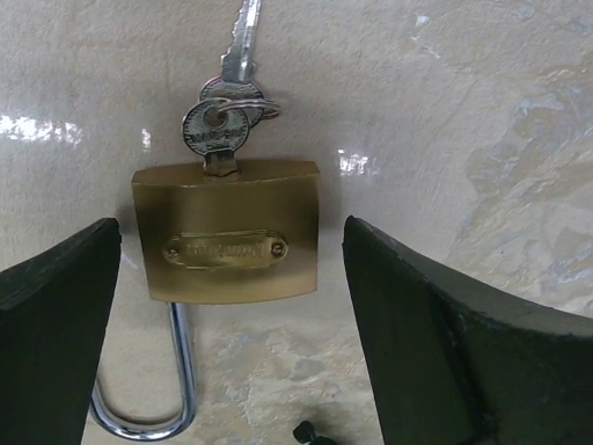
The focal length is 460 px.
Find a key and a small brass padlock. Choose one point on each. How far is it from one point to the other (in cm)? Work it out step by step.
Key: pixel (214, 135), depth: about 13.5 cm
Small brass padlock: pixel (229, 230), depth: about 13.8 cm
Gap across the image: about 2.9 cm
Depth gap = 13.8 - 13.5 = 0.3 cm
Straight-line distance = sqrt(gap across the image^2 + depth gap^2) = sqrt(2.9^2 + 0.3^2) = 2.9 cm
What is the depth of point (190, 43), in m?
0.131
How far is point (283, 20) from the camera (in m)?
0.129
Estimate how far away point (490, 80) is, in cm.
13.9
